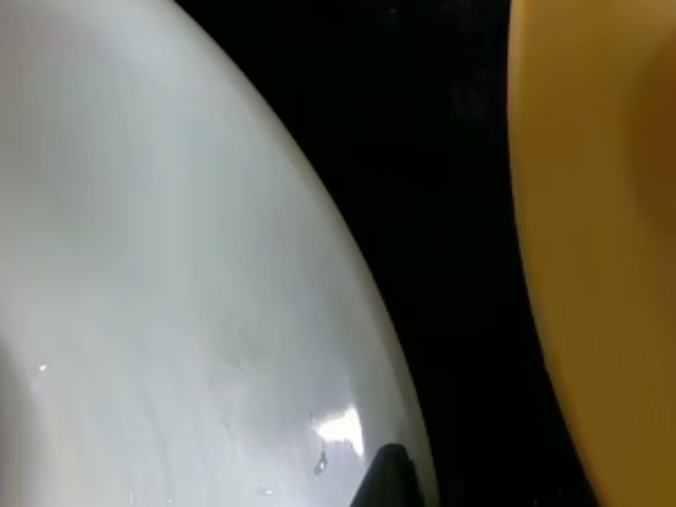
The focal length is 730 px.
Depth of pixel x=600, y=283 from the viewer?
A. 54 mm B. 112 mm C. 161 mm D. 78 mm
D
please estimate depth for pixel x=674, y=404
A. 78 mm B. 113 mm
A
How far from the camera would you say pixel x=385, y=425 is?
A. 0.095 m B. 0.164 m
A
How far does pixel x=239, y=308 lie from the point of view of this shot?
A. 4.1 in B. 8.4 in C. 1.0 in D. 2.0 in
A
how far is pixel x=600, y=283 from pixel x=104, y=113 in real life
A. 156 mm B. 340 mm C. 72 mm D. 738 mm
C
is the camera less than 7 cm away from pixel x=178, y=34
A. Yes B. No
B
